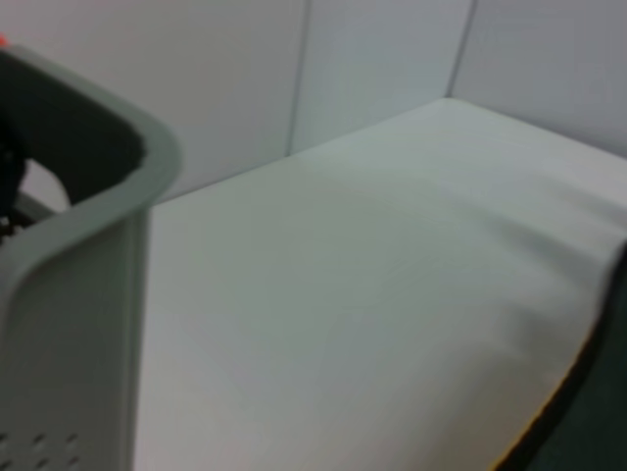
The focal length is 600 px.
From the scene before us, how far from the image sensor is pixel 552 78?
804 mm

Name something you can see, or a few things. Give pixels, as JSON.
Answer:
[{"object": "box wall", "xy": [70, 293]}]

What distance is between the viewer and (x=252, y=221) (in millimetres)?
504

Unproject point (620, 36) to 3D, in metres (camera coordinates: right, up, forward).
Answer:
(0.391, 0.251, 0.750)

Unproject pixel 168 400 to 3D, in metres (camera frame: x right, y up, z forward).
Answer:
(-0.077, -0.090, 0.333)

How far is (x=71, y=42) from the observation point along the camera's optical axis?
1.222 feet

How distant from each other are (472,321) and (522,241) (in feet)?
0.482

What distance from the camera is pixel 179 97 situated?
18.14 inches

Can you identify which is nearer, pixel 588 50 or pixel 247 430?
pixel 247 430

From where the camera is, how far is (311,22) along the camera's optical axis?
55.0cm

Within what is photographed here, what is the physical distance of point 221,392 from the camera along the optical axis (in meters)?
0.344

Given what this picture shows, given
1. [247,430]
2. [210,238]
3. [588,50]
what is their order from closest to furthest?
1. [247,430]
2. [210,238]
3. [588,50]

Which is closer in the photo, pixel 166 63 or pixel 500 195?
pixel 166 63

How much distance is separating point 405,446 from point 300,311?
12.0 cm

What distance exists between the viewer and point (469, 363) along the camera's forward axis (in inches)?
15.70

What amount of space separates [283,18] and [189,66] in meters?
0.110

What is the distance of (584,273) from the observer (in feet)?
1.707

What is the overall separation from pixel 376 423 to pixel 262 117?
0.316m
